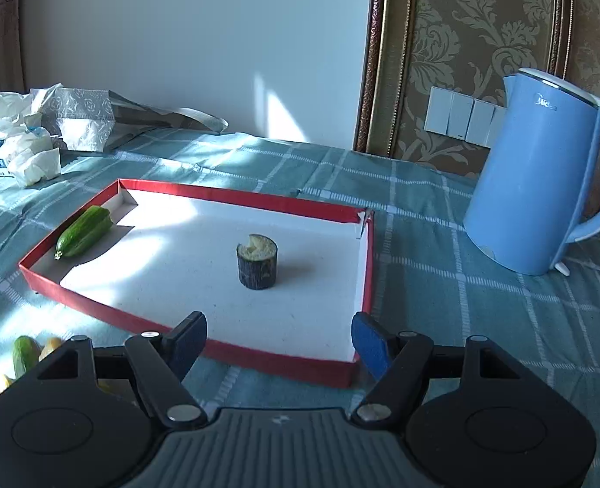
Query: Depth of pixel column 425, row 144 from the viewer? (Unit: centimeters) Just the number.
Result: 59.1
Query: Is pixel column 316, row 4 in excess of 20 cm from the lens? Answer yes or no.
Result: yes
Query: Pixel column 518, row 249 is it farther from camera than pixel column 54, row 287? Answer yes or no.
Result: yes
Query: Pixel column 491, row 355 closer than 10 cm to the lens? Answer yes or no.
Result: yes
